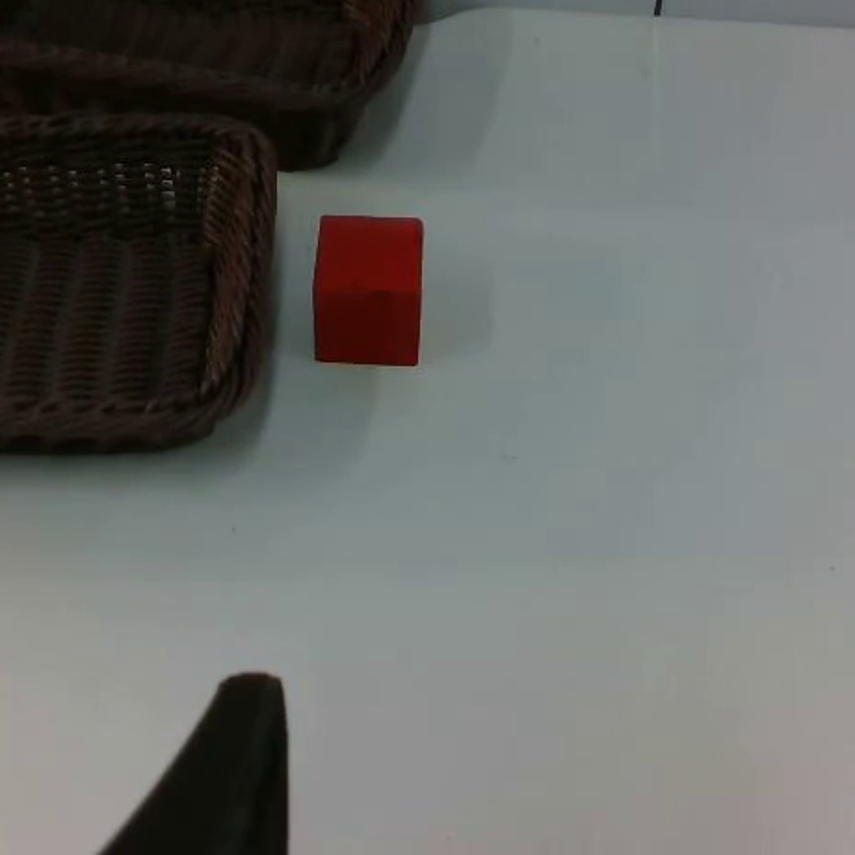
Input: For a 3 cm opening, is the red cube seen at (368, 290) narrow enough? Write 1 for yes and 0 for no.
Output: 0
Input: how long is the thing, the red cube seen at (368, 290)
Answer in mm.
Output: 66 mm
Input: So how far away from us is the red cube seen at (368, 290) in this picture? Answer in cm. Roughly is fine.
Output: 49 cm
